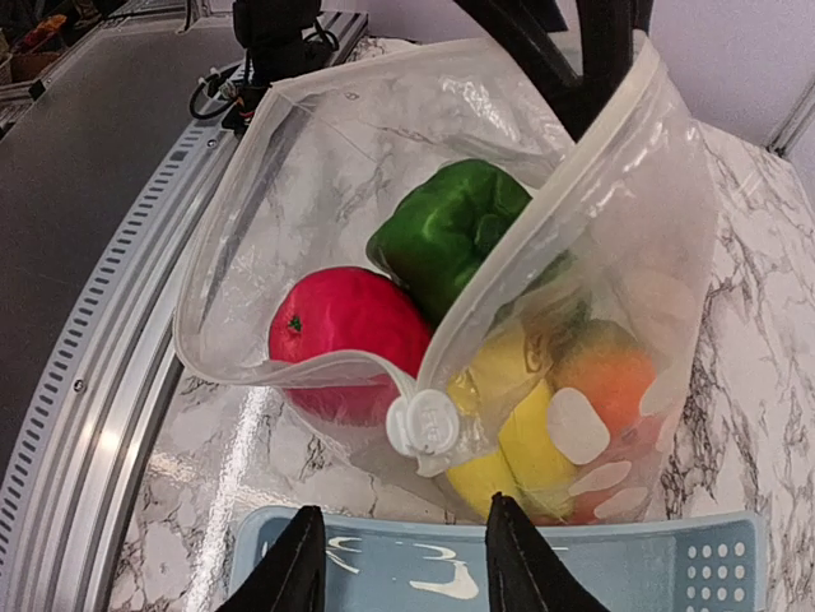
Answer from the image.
In the camera image, which way should you move to go from the zipper at (x=560, y=205) toward the red apple at (x=345, y=332), right or left?

Left

Which should a helper touch first if told to work through the objects from right to left in this photo, the red apple at (x=345, y=332) or the zipper at (x=560, y=205)?

The zipper

